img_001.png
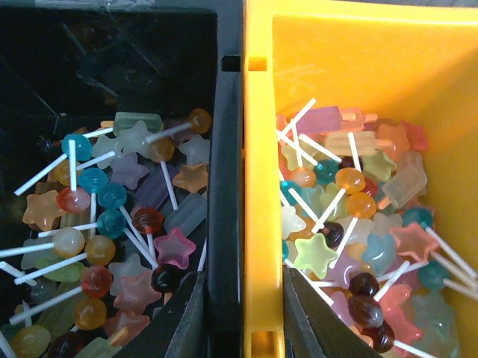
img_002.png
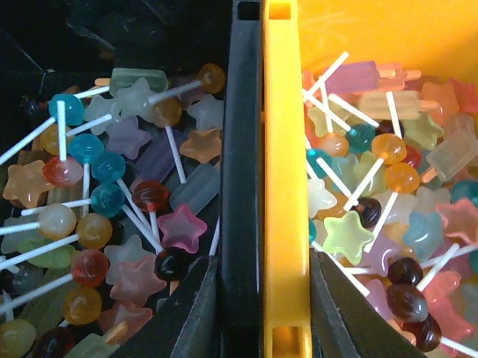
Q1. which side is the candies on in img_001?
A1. right

